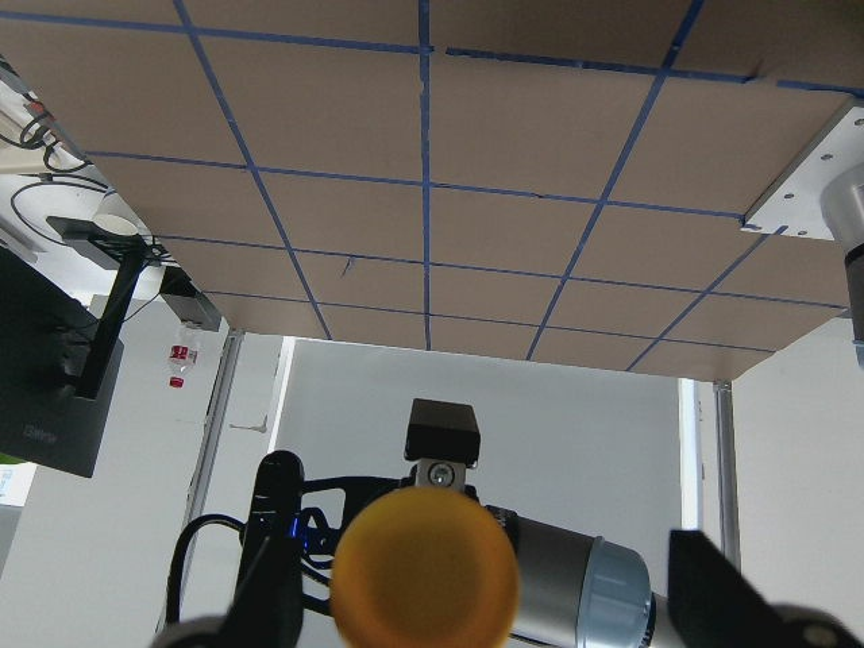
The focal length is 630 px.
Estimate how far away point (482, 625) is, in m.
0.17
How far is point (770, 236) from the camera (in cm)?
88.5
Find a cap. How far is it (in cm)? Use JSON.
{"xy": [425, 569], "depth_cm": 17.2}
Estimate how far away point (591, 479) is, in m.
2.17
